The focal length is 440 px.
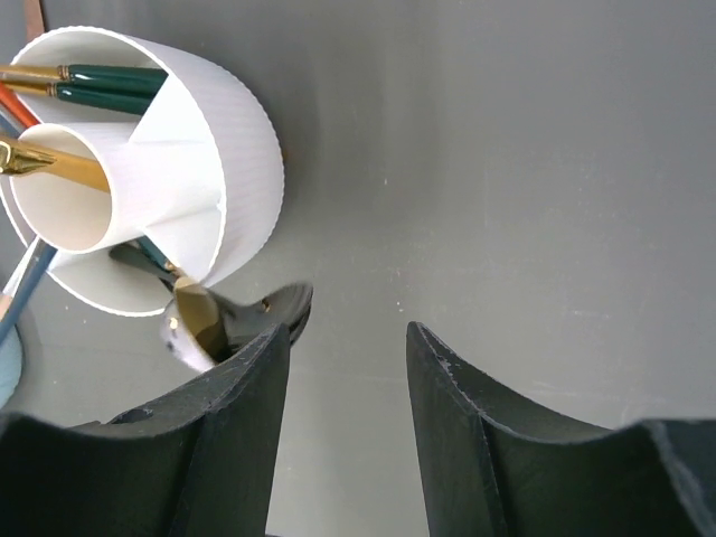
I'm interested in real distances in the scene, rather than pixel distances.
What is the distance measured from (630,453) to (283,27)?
29.8cm

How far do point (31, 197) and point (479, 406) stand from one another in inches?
9.57

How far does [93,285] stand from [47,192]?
63mm

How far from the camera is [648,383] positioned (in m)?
0.276

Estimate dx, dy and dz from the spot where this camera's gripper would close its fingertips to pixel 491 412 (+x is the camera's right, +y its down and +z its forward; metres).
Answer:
(0.027, 0.005, -0.072)

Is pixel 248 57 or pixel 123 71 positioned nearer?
pixel 123 71

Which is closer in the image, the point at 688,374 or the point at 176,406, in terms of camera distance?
the point at 176,406

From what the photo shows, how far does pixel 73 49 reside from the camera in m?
0.220

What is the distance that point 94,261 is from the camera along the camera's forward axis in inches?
10.79

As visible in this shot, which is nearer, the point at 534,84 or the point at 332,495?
the point at 534,84

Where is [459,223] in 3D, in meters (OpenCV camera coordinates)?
(0.064, -0.031, 0.279)

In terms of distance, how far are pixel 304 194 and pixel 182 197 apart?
82mm

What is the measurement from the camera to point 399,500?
357 mm

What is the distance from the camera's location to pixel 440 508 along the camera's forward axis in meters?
0.093

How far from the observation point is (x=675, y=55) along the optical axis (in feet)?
0.734

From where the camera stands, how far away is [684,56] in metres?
0.223

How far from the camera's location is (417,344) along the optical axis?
12.5cm

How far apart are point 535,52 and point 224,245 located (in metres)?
0.199

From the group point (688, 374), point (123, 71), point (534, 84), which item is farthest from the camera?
point (688, 374)

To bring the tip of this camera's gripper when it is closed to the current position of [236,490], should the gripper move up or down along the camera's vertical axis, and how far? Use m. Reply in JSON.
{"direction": "down", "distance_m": 0.021}

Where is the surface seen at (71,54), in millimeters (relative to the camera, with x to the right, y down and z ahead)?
(-148, -112, 223)

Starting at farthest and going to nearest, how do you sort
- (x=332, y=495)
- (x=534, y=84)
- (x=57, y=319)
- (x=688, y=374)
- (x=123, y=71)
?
(x=57, y=319) → (x=332, y=495) → (x=688, y=374) → (x=534, y=84) → (x=123, y=71)

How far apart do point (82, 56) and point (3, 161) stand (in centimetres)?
6.8

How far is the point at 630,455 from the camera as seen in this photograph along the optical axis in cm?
3.6

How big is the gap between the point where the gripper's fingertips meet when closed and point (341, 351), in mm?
186

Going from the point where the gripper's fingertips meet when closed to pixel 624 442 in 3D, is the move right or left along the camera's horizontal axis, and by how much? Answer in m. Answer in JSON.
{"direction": "right", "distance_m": 0.026}

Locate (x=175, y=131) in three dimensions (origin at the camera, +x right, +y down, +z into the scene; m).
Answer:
(-0.094, -0.072, 0.223)
